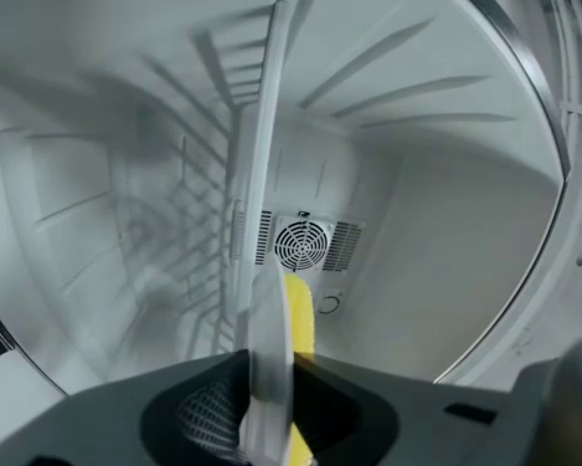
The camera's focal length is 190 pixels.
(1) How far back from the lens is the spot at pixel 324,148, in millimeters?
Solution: 241 mm.
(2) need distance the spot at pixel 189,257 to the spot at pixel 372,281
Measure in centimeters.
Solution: 30.2 cm.
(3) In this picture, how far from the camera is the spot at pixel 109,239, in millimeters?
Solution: 167 mm.
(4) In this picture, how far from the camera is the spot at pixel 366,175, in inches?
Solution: 10.4 in.
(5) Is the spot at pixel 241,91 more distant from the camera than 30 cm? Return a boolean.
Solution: False
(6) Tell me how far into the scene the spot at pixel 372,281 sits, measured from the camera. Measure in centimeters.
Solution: 30.2 cm.
